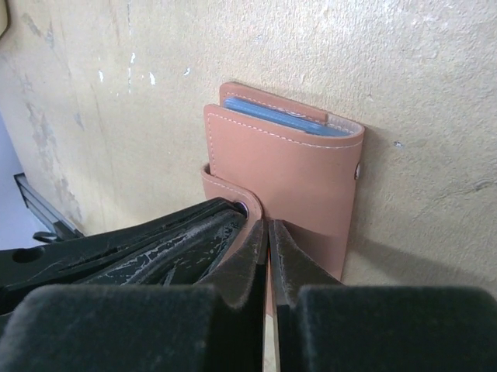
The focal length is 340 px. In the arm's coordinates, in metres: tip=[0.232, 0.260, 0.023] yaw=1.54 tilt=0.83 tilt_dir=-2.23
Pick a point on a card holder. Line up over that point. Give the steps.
Card holder: pixel (274, 162)
Where the gripper would land: (295, 210)
Gap right in the image ≈ 0.002 m
Gap up in the image ≈ 0.030 m
Image right, in the arm's axes = (cos(yaw), sin(yaw)) = (cos(1.54), sin(1.54)) = (0.031, 1.000)
Image up, in the arm's axes = (-sin(yaw), cos(yaw)) = (-1.000, 0.031)
Move = gap right × image right + gap up × image up = 0.002 × (0.031, 1.000) + 0.030 × (-1.000, 0.031) = (-0.030, 0.003) m
New position = tip + move = (0.232, 0.260) + (-0.030, 0.003) = (0.202, 0.263) m
Length of the move = √((-0.030)² + 0.003²) = 0.030 m
Lined up before the move (within 0.02 m)? 0.030 ≥ 0.02, so no
